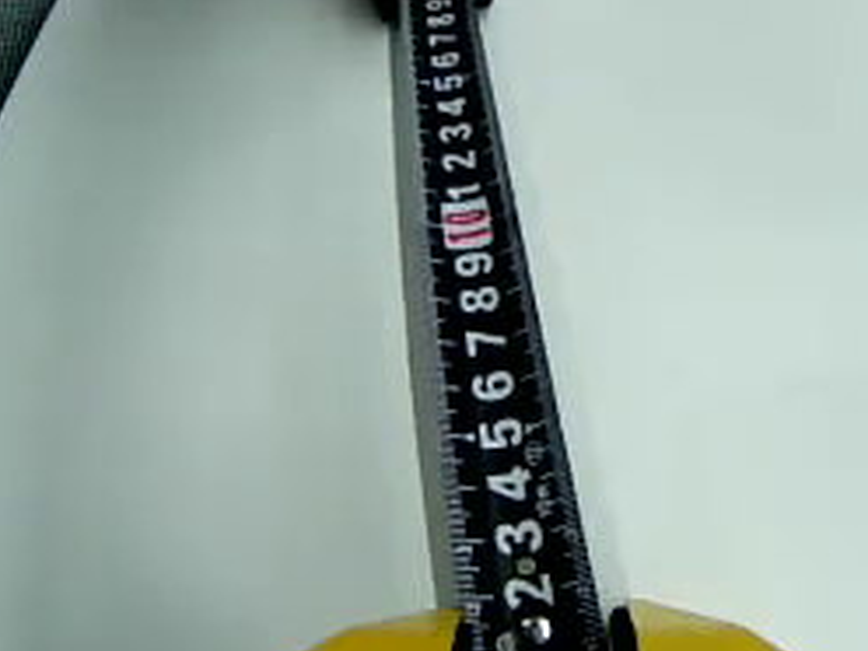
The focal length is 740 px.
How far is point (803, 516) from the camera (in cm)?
13.3
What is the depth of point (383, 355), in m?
0.16
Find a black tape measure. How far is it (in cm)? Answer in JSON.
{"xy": [530, 596], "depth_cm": 11.3}
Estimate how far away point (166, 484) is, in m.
0.14
